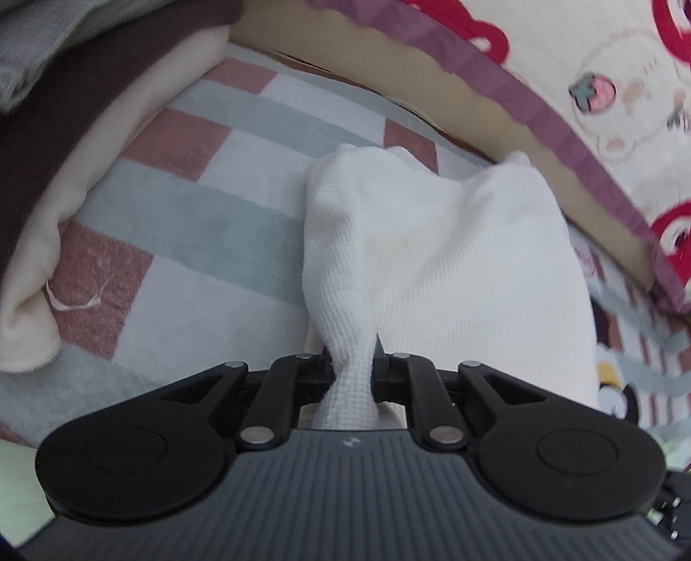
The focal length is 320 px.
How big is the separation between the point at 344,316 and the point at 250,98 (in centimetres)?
24.1

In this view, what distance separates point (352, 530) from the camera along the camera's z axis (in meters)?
0.039

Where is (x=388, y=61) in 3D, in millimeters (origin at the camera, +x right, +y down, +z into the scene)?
(49, -253, 330)

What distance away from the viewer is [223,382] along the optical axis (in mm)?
82

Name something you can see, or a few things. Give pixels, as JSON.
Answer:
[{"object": "white knitted garment", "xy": [454, 259]}]

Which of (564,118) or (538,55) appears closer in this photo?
(538,55)

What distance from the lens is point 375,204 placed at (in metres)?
0.210

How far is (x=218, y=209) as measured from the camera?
0.194 meters

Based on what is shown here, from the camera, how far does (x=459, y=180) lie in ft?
1.127

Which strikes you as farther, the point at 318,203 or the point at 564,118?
the point at 564,118

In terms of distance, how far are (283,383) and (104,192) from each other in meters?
0.178

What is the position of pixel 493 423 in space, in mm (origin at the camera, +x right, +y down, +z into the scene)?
(34, 36, 64)

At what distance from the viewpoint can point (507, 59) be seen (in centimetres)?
29.3

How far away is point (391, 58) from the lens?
32.6cm

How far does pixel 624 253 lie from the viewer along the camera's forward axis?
50.7 centimetres

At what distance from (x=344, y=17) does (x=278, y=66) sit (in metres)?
0.097

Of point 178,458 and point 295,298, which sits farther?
point 295,298

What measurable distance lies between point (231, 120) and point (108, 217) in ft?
0.440
